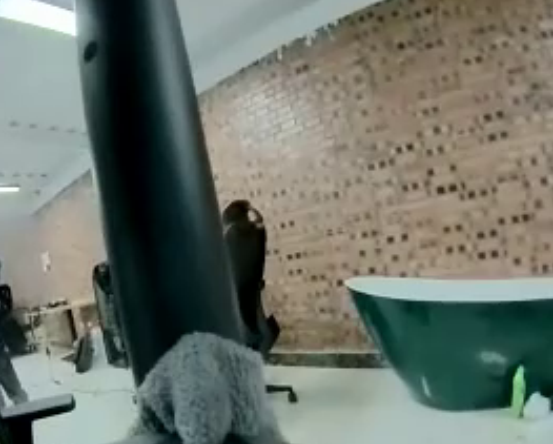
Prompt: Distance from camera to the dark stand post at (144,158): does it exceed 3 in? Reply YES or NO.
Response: YES

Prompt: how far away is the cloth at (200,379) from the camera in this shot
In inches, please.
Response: 4 in

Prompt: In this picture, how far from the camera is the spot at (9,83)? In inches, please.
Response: 89 in

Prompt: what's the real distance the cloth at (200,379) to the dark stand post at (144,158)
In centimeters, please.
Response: 8 cm

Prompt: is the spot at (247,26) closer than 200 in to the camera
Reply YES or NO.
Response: YES

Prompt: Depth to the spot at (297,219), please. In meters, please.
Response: 2.46 m

